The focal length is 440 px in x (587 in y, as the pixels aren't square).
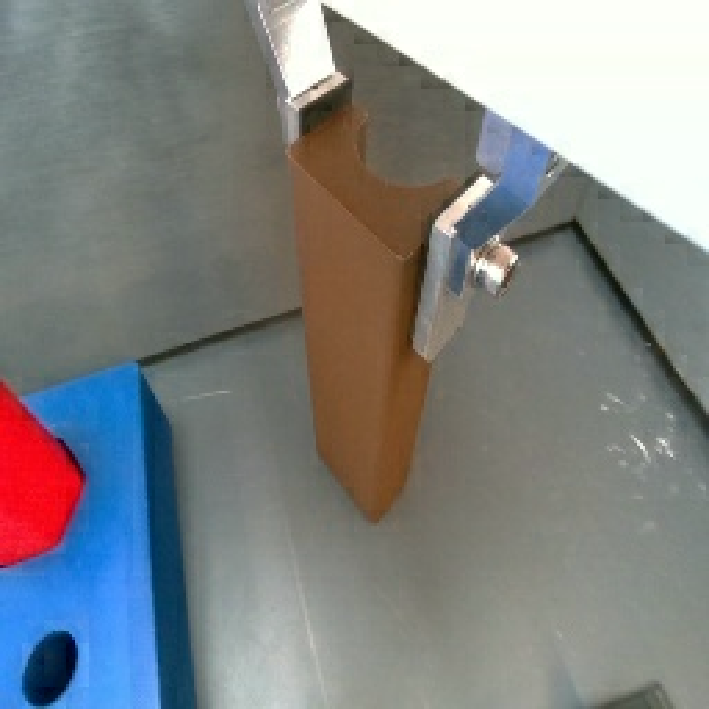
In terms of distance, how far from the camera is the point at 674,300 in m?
0.275

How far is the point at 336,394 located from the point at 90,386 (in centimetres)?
12.1

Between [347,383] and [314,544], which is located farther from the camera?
[314,544]

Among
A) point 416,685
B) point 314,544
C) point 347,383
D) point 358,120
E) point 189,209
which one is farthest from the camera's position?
point 189,209

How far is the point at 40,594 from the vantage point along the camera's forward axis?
0.170 metres

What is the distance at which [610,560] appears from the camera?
0.228m

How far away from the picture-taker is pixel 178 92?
245 millimetres

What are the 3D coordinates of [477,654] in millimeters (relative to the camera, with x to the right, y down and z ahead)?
(64, 108, 208)

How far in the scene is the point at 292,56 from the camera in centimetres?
13.1

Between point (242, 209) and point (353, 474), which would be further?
point (242, 209)

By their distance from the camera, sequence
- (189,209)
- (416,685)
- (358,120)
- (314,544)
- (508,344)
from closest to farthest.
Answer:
(358,120) < (416,685) < (314,544) < (189,209) < (508,344)

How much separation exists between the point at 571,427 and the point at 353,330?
176mm

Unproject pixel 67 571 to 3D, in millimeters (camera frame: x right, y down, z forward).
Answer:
(-113, 65, 174)

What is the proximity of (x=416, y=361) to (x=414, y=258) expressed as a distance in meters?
0.051

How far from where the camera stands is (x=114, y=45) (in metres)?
0.233

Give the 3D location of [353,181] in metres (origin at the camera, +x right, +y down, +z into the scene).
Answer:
(0.002, -0.040, 0.131)

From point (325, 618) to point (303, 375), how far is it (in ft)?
0.354

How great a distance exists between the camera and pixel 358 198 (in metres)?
0.128

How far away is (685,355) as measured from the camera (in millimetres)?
267

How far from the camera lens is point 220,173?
25.8cm

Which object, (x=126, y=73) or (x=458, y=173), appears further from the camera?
(x=458, y=173)

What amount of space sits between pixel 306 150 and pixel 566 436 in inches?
8.12

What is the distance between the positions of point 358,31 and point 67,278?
0.202 meters
